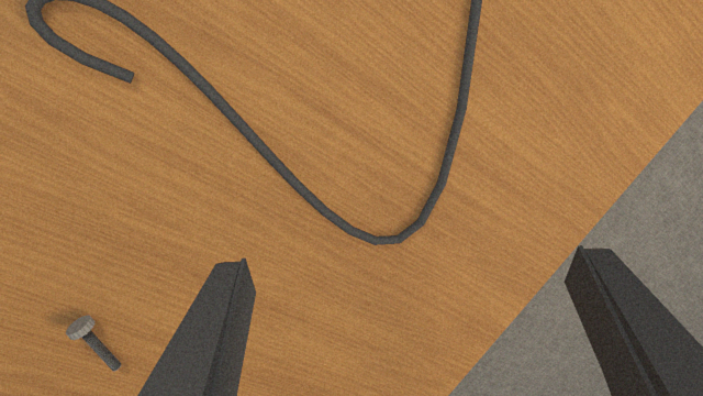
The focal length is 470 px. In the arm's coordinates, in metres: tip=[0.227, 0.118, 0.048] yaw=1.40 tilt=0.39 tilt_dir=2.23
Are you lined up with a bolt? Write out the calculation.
Bolt: at (92, 340)
Going straight down, the gripper lands at: (312, 125)
Gap right in the image ≈ -0.138 m
Gap up in the image ≈ -0.105 m
Image right, in the arm's axes = (cos(yaw), sin(yaw)) = (cos(1.40), sin(1.40)) = (0.170, 0.985)
Image up, in the arm's axes = (-sin(yaw), cos(yaw)) = (-0.985, 0.170)
Move = gap right × image right + gap up × image up = -0.138 × (0.170, 0.985) + (-0.105) × (-0.985, 0.170) = (0.080, -0.154) m
Goal = tip + move = (0.227, 0.118) + (0.080, -0.154) = (0.307, -0.036) m
Length of the move = √(0.080² + (-0.154)²) = 0.174 m
Lined up (within 0.02 m)? 0.174 ≥ 0.02, so no
